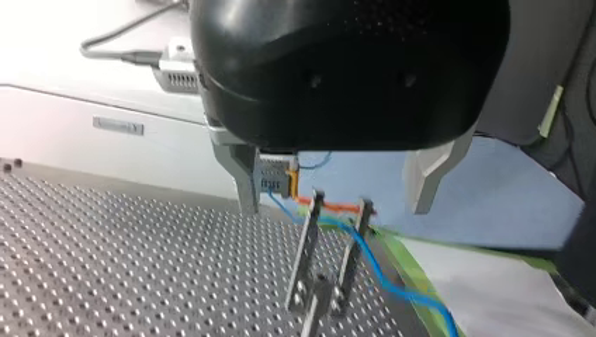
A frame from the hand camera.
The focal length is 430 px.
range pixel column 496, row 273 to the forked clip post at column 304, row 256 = 53.4 cm
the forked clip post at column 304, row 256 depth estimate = 20.8 cm
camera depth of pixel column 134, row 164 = 108.4 cm
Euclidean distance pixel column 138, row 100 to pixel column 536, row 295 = 95.2 cm
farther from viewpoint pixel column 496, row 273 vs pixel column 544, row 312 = Pixel column 496, row 273
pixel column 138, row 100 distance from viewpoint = 107.6 cm
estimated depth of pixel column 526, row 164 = 102.8 cm
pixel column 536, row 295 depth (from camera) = 60.6 cm
